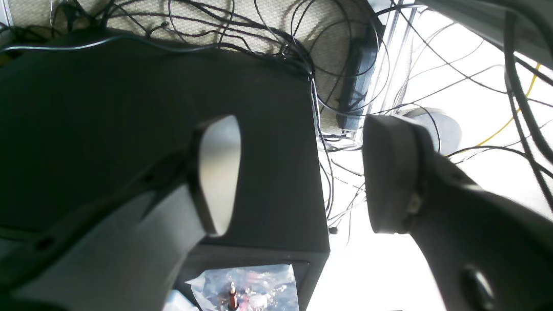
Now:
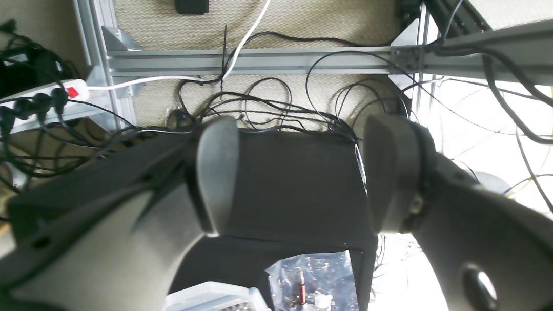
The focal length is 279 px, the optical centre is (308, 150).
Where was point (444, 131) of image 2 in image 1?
[412, 66]
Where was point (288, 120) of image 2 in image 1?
[230, 35]
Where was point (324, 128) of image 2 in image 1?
[276, 49]
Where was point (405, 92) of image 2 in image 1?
[379, 16]
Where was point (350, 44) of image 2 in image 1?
out of view
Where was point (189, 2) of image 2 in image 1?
out of view
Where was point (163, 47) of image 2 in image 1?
out of view
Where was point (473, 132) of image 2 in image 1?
[444, 73]
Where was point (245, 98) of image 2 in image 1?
out of view
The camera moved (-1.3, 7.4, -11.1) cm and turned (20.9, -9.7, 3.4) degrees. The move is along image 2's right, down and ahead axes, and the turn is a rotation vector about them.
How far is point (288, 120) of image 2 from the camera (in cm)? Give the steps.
In image 1: (230, 35)
Lens distortion: small
Corrected for the turn = (230, 35) rotated by (-20.9, 9.7, -3.4) degrees = (280, 148)
Disparity in y = 148 − 120 = 28 px
Pixels from centre = 148 − 150 = -2 px
Depth = (focal length × move down − pixels from centre × move ahead) ÷ disparity = (279 × 7.4 − (-2) × (-11.1)) ÷ 28 = (2064.6 − 22.2) ÷ 28 = 2042.4 ÷ 28 = 72.9 cm
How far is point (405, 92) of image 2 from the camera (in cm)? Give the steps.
In image 1: (379, 16)
Lens distortion: small
Corrected for the turn = (379, 16) rotated by (-20.9, 9.7, -3.4) degrees = (417, 118)
Disparity in y = 118 − 92 = 26 px
Pixels from centre = 118 − 150 = -32 px
Depth = (focal length × move down − pixels from centre × move ahead) ÷ disparity = (279 × 7.4 − (-32) × (-11.1)) ÷ 26 = (2064.6 − 355.2) ÷ 26 = 1709.4 ÷ 26 = 65.7 cm
